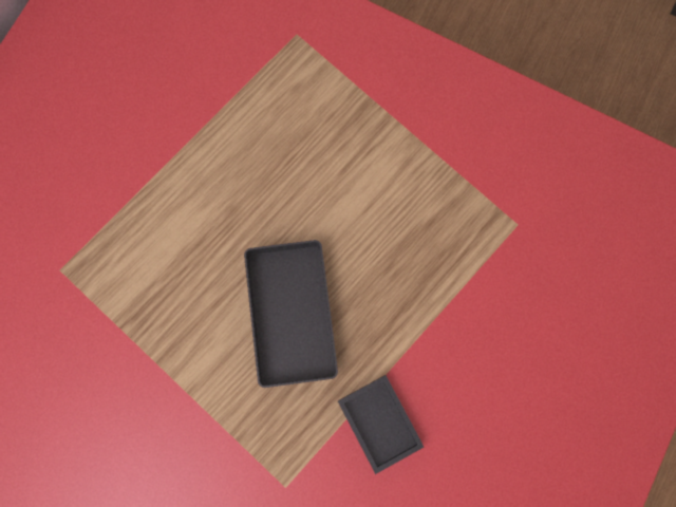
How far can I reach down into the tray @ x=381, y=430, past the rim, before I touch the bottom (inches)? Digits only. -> 0.4
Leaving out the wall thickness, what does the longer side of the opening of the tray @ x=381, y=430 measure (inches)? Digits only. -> 3.2
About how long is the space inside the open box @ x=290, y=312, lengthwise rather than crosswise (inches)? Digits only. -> 6.2
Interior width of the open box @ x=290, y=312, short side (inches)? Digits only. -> 3.4
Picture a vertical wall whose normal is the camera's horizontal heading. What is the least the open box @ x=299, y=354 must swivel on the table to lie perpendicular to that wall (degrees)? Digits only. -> 12
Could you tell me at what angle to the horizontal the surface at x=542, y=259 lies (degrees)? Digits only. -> 0
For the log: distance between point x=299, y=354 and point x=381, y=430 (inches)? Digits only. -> 5.1
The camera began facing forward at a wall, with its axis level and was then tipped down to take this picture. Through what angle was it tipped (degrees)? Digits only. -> 80
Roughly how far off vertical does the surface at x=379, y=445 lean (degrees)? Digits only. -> 90
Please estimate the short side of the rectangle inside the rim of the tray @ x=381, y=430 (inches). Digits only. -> 2.1
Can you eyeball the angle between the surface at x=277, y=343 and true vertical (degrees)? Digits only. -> 90
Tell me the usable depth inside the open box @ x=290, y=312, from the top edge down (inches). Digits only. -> 1.2
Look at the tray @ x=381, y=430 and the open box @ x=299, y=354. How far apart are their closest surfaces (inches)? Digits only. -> 1.0
